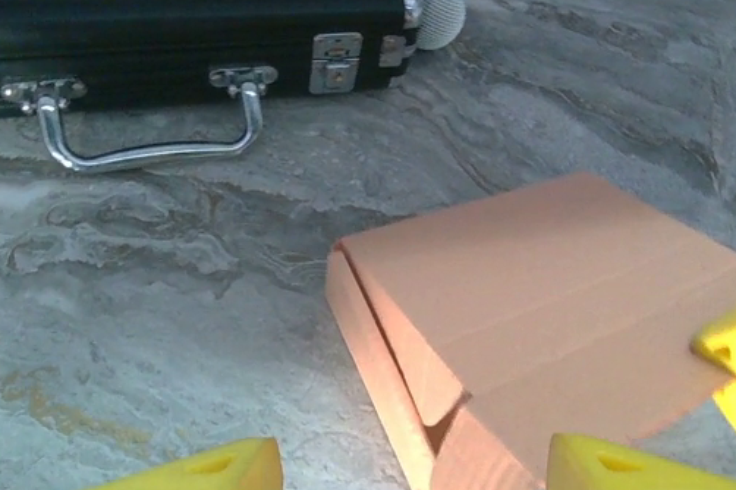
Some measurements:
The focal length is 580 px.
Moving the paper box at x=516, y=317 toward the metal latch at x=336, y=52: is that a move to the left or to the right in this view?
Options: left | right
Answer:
left
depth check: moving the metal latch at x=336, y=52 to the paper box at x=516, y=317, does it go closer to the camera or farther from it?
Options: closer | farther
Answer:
closer
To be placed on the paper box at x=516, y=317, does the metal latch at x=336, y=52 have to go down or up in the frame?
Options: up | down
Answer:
down
